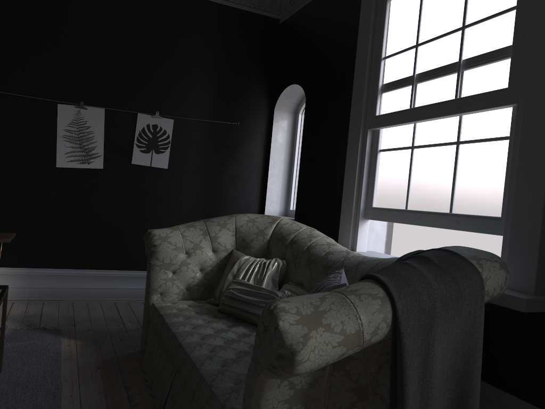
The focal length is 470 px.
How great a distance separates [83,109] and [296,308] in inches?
173

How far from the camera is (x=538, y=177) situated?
237cm

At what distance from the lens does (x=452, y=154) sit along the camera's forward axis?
10.0 feet

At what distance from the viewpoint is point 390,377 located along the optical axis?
4.81ft

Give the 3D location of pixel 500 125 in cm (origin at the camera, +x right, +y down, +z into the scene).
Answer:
(132, -51, 273)

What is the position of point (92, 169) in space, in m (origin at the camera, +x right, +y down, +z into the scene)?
(-1.95, -0.48, 5.11)

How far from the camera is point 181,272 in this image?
3.65 m

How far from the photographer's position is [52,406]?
262 centimetres

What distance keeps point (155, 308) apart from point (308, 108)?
107 inches

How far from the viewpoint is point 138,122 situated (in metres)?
5.26

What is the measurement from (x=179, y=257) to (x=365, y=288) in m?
2.38

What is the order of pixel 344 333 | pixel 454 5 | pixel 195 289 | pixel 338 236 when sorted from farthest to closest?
pixel 338 236, pixel 195 289, pixel 454 5, pixel 344 333

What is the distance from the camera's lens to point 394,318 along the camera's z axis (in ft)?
4.77

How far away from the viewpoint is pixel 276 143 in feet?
19.3

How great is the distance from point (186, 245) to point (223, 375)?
5.55 feet

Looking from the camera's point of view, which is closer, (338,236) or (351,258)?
(351,258)

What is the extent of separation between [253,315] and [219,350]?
1.80 feet

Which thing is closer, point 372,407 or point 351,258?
point 372,407

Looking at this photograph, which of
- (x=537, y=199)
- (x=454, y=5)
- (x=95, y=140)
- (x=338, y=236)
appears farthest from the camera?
(x=95, y=140)

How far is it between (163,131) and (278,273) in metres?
2.70

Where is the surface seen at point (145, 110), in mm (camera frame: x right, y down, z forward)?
(-1430, -1160, 5294)

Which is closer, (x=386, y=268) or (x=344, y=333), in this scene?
(x=344, y=333)

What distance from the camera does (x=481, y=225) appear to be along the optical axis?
9.05 feet
